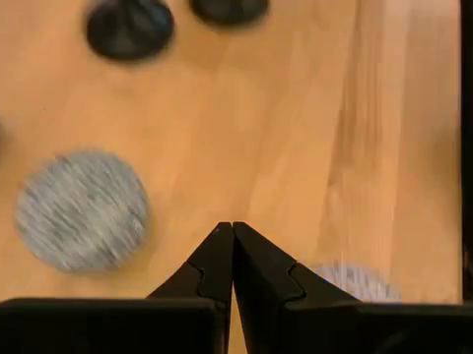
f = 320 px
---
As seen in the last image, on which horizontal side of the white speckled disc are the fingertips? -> Right
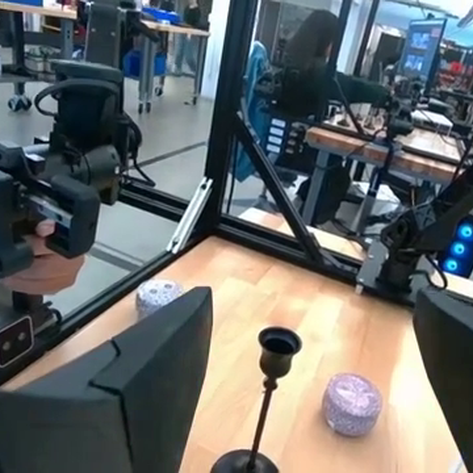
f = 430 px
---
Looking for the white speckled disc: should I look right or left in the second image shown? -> Right
